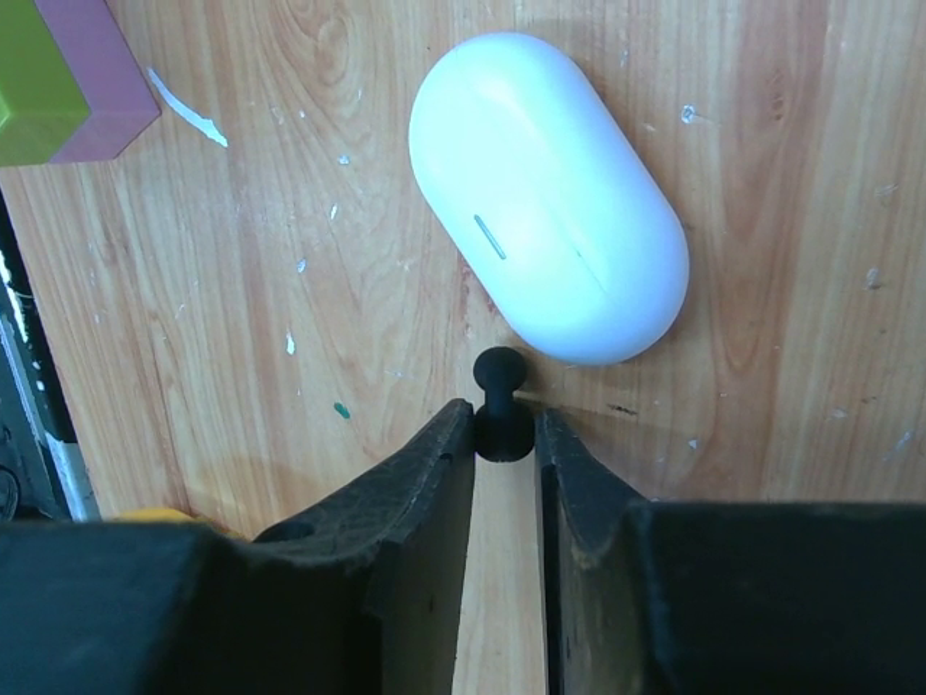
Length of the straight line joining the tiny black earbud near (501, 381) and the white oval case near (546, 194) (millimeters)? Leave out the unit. 52
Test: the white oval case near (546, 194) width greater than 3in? No.
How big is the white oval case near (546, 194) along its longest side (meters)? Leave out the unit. 0.065
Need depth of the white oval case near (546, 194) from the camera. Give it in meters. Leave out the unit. 0.109
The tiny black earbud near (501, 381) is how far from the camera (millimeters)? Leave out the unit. 146
